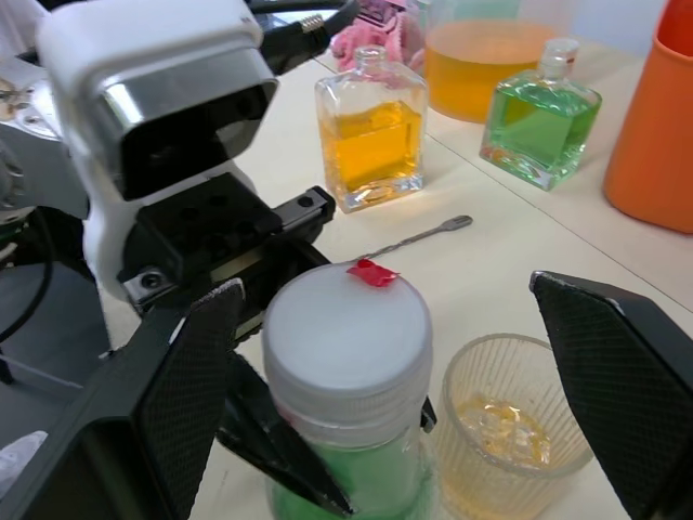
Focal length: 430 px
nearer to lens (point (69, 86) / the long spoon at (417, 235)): point (69, 86)
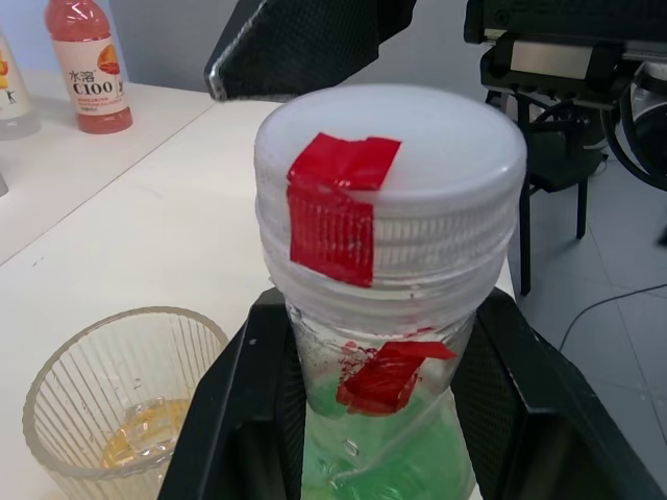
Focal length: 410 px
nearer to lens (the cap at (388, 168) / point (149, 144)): the cap at (388, 168)
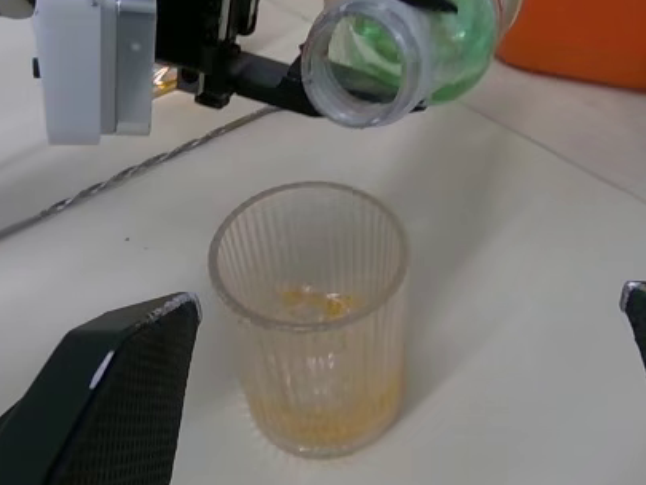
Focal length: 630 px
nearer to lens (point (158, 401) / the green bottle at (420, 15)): point (158, 401)
